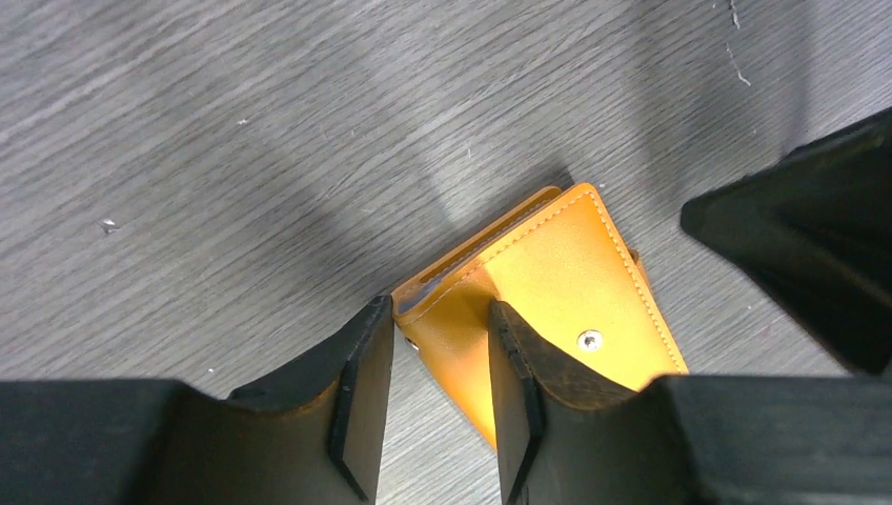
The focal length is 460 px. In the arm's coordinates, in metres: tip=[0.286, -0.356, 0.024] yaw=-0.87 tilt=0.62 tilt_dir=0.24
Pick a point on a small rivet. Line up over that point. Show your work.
Small rivet: at (589, 341)
Spot straight below the gripper: (436, 309)
Offset right in the picture ~ 0.054 m
Offset up in the picture ~ -0.017 m
Picture right, in the arm's axes = (cos(yaw), sin(yaw)) = (cos(-0.87), sin(-0.87)) = (0.645, -0.764)
Picture up, in the arm's axes = (-sin(yaw), cos(yaw)) = (0.764, 0.645)
Move = offset right * picture right + offset up * picture up = 0.054 * (0.645, -0.764) + (-0.017) * (0.764, 0.645) = (0.022, -0.052) m
New position = tip + move = (0.286, -0.356) + (0.022, -0.052) = (0.308, -0.408) m
Length of the move = sqrt(0.022**2 + (-0.052)**2) = 0.056 m
Lined up to begin with (within 0.02 m)? 0.056 >= 0.02, so no
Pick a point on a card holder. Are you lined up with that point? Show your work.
Card holder: at (549, 262)
Spot straight below the gripper: (436, 309)
Offset right in the picture ~ 0.036 m
Offset up in the picture ~ 0.015 m
Picture right, in the arm's axes = (cos(yaw), sin(yaw)) = (cos(-0.87), sin(-0.87)) = (0.645, -0.764)
Picture up, in the arm's axes = (-sin(yaw), cos(yaw)) = (0.764, 0.645)
Move = offset right * picture right + offset up * picture up = 0.036 * (0.645, -0.764) + 0.015 * (0.764, 0.645) = (0.035, -0.018) m
New position = tip + move = (0.286, -0.356) + (0.035, -0.018) = (0.321, -0.374) m
Length of the move = sqrt(0.035**2 + (-0.018)**2) = 0.039 m
Lined up (within 0.02 m)? 0.039 >= 0.02, so no
